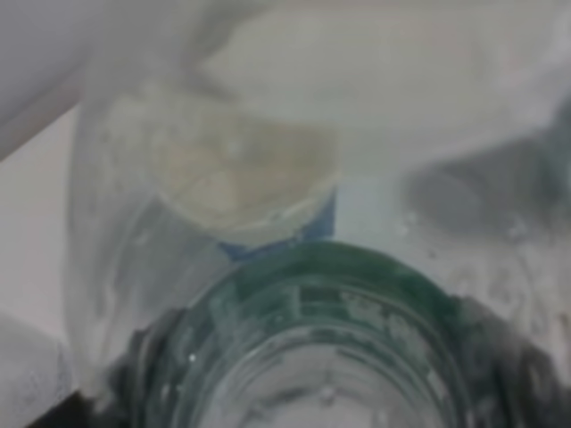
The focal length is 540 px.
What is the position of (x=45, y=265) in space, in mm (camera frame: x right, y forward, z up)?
(-125, 287, -28)

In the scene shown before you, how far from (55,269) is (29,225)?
0.038 meters

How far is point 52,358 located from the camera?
25.8 cm

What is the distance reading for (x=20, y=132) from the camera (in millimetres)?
343

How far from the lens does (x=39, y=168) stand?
0.324m

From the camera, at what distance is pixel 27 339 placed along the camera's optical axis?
0.263 metres

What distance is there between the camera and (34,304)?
0.901 feet

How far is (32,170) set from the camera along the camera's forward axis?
12.75 inches

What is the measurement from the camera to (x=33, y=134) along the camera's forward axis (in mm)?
340

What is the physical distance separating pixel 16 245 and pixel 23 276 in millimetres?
22

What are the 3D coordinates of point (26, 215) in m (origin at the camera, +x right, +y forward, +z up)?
(-0.145, 0.308, -0.002)

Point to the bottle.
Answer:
[312, 358]

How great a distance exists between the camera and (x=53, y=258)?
288 millimetres
